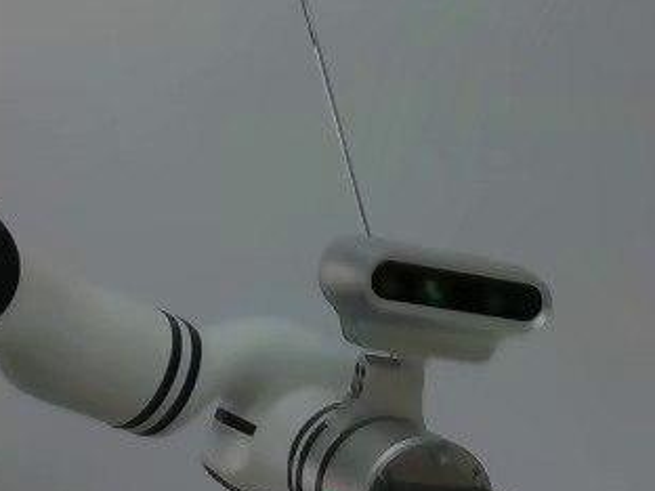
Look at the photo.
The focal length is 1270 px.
Input: Compared with the spot at pixel 80,389, is the spot at pixel 410,131 closer to the camera? Return a boolean.
Output: False
Input: Compared with the spot at pixel 49,473, is the spot at pixel 108,311 closer to the camera? Return a boolean.
Output: True
Input: So how far away from us is the spot at pixel 273,5 in this picture? Give it in centimeters.
Output: 91.3
Input: What's the spatial distance between the spot at pixel 410,131 and the spot at pixel 238,28? Give it in centimeters.
Output: 14.6
Input: Tell me the distance between the spot at pixel 108,311 and the spot at pixel 204,263. Give it in centimeters.
Output: 33.2
Input: What is the depth value of the spot at pixel 204,263? Give it in centimeters.
Output: 90.5
Input: Range to the spot at pixel 238,28? Give it in centimeters.
Output: 91.0
